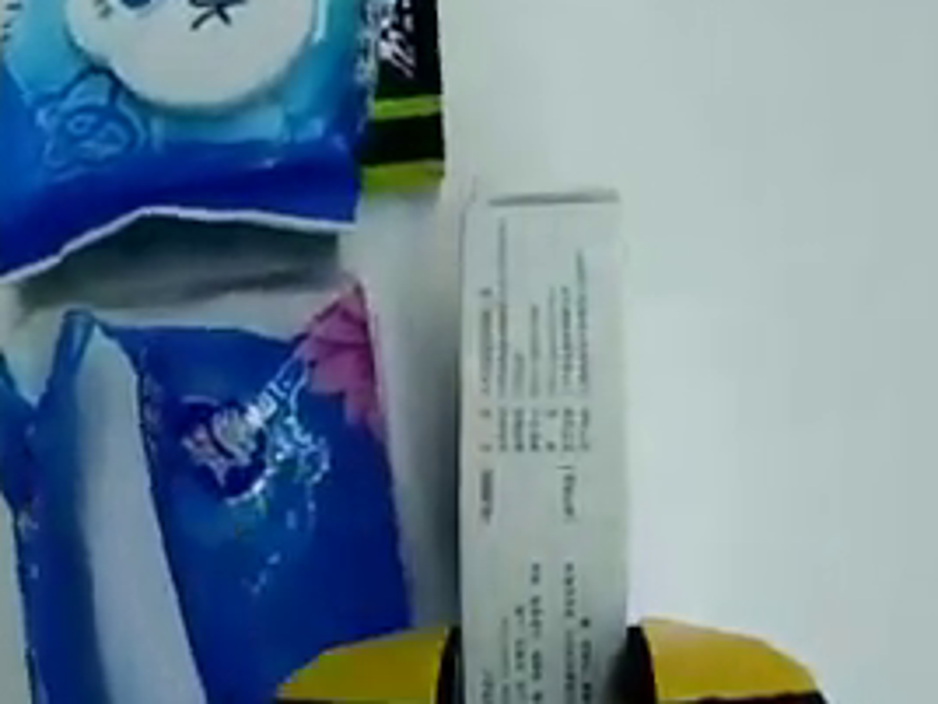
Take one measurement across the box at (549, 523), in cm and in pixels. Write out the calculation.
Real size ≈ 2.8 cm
Edge pixels: (459, 524), (624, 523)
Size in the image = sqrt((624 - 459)^2 + (524 - 523)^2) = 165 px
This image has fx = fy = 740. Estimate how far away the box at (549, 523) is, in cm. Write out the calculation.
Distance from the camera = focal length * real size / size in the image = 740 * 2.8 / 165 = 12.6 cm
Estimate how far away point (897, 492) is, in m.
0.188
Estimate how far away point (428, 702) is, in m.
0.083
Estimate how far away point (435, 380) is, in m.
0.180
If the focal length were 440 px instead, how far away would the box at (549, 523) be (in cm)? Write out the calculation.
Distance from the camera = focal length * real size / size in the image = 440 * 2.8 / 165 = 7.5 cm
